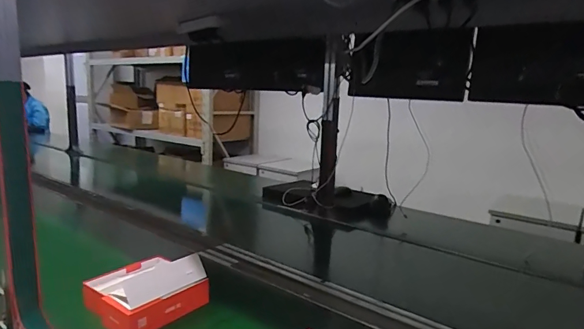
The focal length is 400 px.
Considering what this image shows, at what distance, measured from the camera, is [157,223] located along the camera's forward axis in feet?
4.18

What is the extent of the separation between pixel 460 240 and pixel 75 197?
1.38 meters

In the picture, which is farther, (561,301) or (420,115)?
(420,115)

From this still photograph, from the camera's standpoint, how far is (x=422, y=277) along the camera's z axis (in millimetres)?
1188

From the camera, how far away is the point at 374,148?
1.50 metres

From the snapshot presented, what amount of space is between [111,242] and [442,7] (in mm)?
1135

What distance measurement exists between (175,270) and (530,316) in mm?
990

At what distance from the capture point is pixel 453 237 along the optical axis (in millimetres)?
1265

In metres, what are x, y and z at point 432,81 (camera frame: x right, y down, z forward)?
(0.416, -0.247, 1.184)

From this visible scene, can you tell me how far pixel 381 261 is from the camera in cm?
129.2

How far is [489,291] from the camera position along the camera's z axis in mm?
1122

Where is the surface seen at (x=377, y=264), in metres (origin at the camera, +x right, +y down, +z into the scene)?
(0.275, 0.324, 1.295)

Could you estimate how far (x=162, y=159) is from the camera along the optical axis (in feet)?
8.79

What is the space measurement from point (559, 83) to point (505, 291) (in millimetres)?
568

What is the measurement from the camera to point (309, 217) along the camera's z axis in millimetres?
1473

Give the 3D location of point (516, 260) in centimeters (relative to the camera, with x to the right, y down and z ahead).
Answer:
(61.9, 26.4, 110.5)

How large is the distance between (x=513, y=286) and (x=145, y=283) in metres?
0.96

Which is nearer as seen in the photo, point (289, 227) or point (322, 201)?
point (322, 201)

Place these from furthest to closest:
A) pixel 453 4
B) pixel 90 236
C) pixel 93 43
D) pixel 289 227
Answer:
pixel 93 43, pixel 289 227, pixel 90 236, pixel 453 4

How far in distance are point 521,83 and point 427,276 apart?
1.939 ft

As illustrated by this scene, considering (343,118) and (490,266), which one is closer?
(490,266)

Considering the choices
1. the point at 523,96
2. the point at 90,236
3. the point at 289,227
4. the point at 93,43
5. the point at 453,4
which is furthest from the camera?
the point at 93,43

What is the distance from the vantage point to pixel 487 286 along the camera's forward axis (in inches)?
44.03
